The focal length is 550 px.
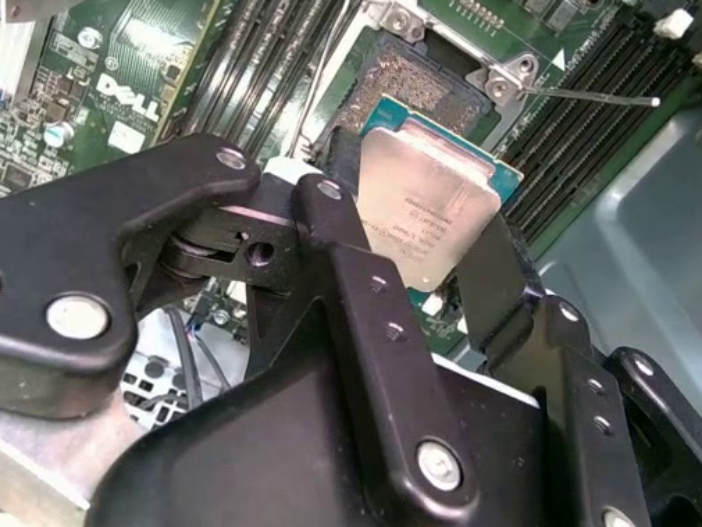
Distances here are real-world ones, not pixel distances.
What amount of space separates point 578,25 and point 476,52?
0.039m

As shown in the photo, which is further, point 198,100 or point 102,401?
point 198,100

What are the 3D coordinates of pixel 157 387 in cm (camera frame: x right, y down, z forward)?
(-11.0, 7.1, 32.3)

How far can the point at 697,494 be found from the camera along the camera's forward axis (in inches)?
3.57

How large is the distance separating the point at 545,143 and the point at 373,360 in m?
0.182

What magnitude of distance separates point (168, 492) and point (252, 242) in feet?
0.184

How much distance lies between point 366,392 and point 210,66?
0.183m

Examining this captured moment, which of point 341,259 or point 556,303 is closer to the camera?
point 341,259

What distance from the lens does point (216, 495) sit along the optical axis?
5.5 cm

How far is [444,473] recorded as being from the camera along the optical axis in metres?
0.061

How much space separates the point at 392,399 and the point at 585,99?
0.185m

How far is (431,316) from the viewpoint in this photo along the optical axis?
27.8 centimetres

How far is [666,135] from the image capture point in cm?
21.8

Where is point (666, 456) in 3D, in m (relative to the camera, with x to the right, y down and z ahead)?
(0.057, 0.035, 0.098)

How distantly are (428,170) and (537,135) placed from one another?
0.100m

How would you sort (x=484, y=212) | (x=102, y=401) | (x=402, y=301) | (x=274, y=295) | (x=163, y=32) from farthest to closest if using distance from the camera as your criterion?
(x=163, y=32) → (x=484, y=212) → (x=274, y=295) → (x=402, y=301) → (x=102, y=401)

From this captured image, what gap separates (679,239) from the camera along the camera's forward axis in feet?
0.618

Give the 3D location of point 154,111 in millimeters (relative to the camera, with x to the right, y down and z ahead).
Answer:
(-81, -63, 229)

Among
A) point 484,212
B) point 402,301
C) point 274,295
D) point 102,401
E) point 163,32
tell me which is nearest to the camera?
point 102,401

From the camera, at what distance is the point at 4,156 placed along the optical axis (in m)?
0.245

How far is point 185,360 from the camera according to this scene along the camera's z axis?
0.257 m

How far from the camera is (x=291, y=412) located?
0.067 metres
